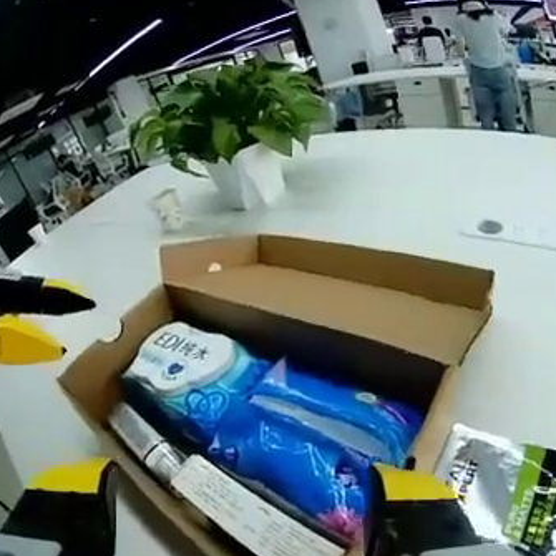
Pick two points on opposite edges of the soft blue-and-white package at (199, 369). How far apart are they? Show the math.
Physical span ≈ 8.4 cm
Edges: (161, 410), (229, 338)
Span in the image = √((229 - 161)² + (410 - 338)²) = 99 px
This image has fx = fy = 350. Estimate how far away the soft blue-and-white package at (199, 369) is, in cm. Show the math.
Depth = focal length · physical span / span in the image = 350 · 8.4 / 99 = 29.7 cm
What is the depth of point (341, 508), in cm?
16.8
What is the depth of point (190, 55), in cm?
516.3
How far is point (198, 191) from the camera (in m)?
0.955
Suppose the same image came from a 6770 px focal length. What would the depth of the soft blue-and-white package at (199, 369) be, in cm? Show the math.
Depth = focal length · physical span / span in the image = 6770 · 8.4 / 99 = 574.4 cm
